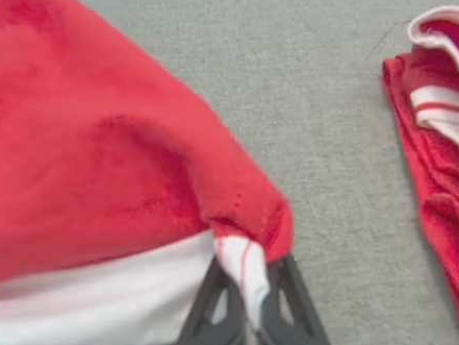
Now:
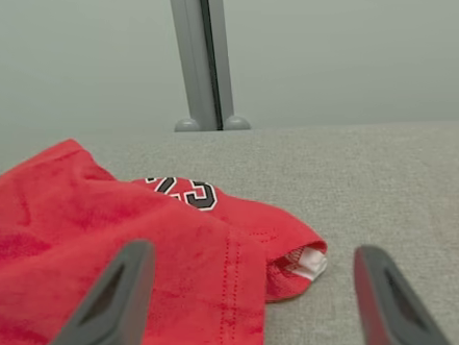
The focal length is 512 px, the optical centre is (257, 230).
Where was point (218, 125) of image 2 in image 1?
out of view
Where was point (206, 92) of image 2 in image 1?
out of view
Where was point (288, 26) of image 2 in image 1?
out of view
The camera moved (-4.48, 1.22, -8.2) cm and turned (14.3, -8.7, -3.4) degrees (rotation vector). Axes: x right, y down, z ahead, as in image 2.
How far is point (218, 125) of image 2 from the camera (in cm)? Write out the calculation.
In image 1: out of view, so can't triangulate
Depth by eye ~ 74.7 cm
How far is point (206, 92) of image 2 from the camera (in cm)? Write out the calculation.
In image 1: out of view, so can't triangulate
Depth by eye ~ 71.1 cm
